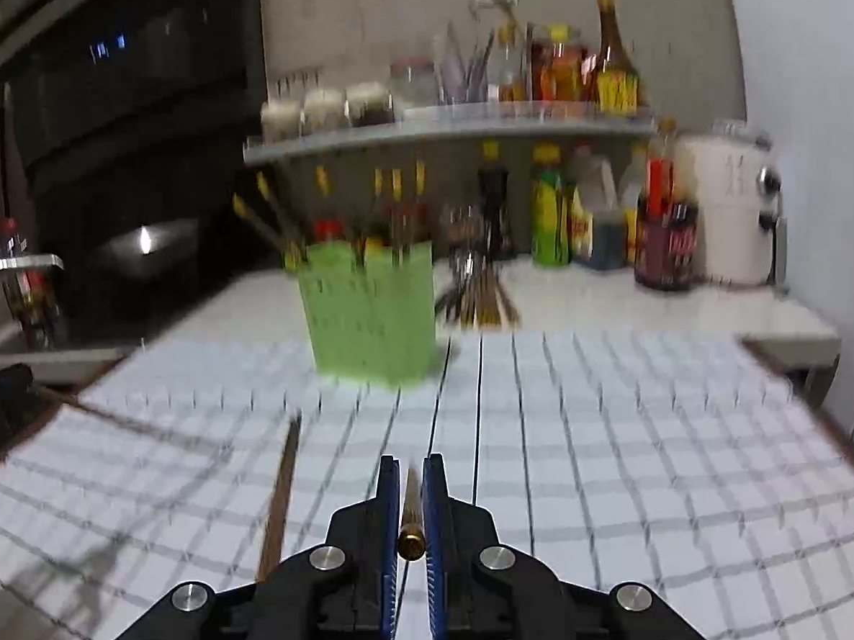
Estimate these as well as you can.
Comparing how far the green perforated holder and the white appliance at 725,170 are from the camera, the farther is the white appliance.
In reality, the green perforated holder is 140 millimetres wide.
